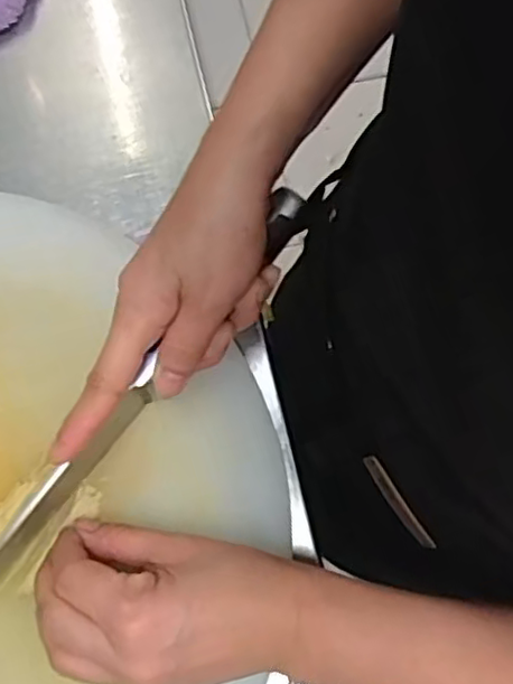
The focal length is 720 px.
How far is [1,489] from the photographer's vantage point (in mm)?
359

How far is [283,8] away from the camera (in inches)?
12.31

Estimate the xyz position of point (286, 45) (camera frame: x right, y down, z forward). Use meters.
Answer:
(0.012, -0.129, 0.309)

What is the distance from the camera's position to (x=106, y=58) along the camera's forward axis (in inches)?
17.24

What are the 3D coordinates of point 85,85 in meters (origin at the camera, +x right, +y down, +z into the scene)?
(-0.106, -0.158, 0.435)

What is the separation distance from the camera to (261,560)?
325 mm

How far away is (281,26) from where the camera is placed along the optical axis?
31.2cm

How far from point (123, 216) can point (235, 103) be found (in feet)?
0.422

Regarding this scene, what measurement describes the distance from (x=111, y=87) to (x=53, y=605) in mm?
297

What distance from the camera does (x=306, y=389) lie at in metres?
0.421

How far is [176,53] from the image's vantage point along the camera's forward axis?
43.5 centimetres

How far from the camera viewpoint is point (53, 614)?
0.311 m

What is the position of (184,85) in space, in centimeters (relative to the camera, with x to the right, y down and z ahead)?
(-4.6, -15.7, 43.5)

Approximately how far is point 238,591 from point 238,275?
0.138 m

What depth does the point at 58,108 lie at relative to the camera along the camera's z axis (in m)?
0.427

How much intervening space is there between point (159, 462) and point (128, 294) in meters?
0.102
